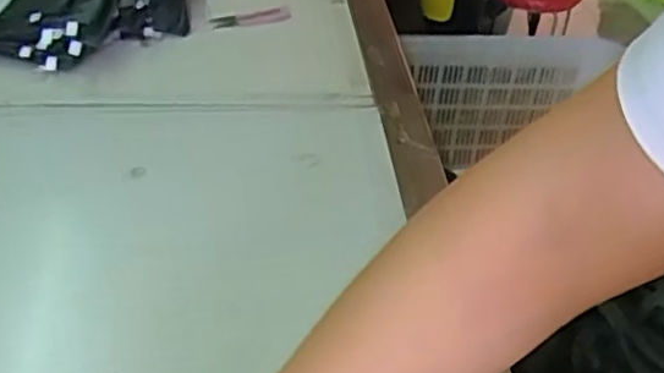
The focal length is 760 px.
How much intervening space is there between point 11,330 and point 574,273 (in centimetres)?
41.9

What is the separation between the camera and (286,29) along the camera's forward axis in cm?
94.7

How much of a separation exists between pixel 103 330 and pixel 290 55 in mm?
489

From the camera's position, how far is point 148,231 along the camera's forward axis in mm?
652

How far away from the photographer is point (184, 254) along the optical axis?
0.638m

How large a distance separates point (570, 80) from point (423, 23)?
441mm

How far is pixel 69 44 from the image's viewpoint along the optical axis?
811 millimetres

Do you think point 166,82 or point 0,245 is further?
point 166,82

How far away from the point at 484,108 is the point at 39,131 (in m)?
1.406

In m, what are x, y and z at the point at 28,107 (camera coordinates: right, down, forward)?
(-0.302, -0.078, 0.772)

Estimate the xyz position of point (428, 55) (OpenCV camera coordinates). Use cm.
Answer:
(22.7, -30.4, 179.8)

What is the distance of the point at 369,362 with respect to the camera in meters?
0.319

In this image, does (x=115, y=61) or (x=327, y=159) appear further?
(x=115, y=61)

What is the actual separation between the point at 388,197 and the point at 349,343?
410 mm

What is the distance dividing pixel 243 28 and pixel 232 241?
358mm

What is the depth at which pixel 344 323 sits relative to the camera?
1.070 feet

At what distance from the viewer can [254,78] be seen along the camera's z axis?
0.919m

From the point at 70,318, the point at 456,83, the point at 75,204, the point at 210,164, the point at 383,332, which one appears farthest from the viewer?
the point at 456,83

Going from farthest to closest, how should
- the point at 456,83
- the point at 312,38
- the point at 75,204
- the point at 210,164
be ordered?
the point at 456,83, the point at 312,38, the point at 210,164, the point at 75,204

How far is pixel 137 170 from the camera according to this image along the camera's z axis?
70.0 cm

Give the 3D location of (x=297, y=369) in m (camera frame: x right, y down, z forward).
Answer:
(-0.015, 0.081, 0.329)

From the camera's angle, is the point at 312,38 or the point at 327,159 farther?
the point at 312,38

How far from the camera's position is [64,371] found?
20.80 inches
